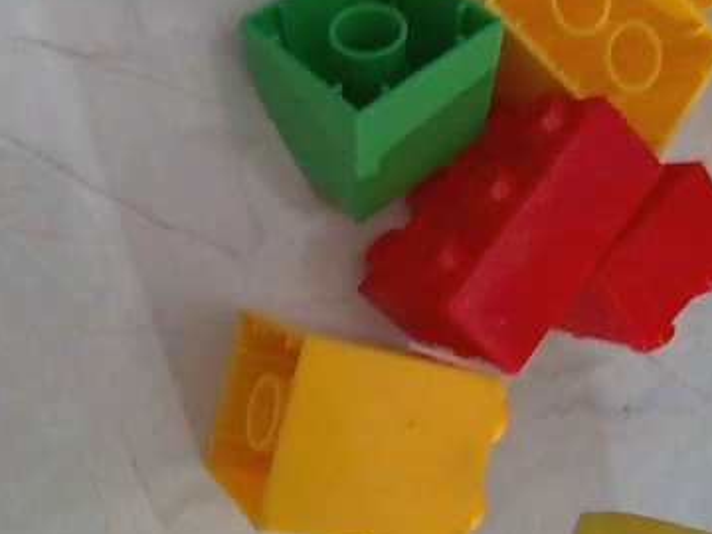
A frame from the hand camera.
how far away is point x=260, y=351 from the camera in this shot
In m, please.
0.140 meters
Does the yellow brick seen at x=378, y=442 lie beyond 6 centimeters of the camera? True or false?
True
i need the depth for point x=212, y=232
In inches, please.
5.6 inches
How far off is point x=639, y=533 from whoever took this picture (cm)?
8.7 centimeters
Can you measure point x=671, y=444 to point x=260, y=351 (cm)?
11.2 centimeters
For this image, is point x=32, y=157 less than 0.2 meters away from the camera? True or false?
True
